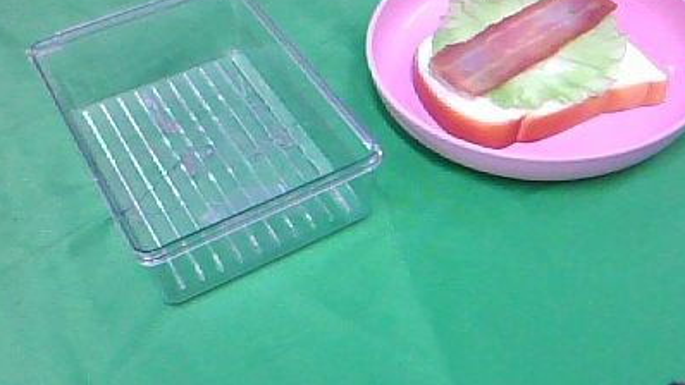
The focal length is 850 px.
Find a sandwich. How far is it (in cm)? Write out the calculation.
Location: (525, 61)
Edge pixels: (417, 91), (621, 29)
Size in pixels = √((621 − 417)² + (91 − 29)²) = 213 px
Physical size ≈ 13.2 cm
Distance from the camera = focal length × physical size ÷ size in pixels = 850 × 13.2 ÷ 213 = 52.7 cm
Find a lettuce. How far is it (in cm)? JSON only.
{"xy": [579, 73], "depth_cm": 50.2}
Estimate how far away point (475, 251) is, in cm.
45.2
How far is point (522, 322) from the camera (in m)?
0.423
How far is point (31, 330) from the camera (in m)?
0.426
